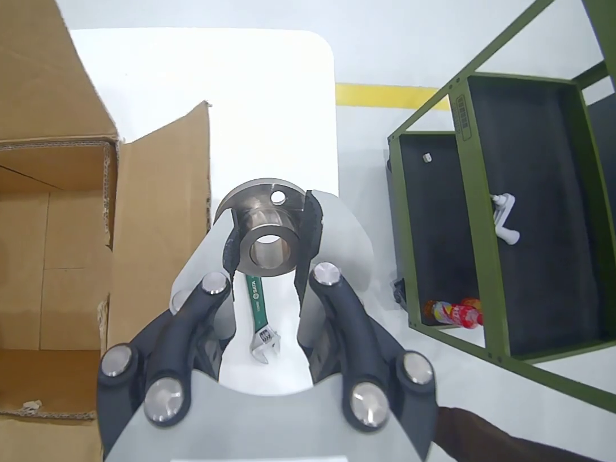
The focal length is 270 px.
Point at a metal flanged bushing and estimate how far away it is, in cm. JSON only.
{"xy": [267, 208], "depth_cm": 12.9}
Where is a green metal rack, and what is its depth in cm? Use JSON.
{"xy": [561, 293], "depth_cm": 58.6}
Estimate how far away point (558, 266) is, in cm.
59.4
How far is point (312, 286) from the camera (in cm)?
8.7
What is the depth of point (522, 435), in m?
0.94
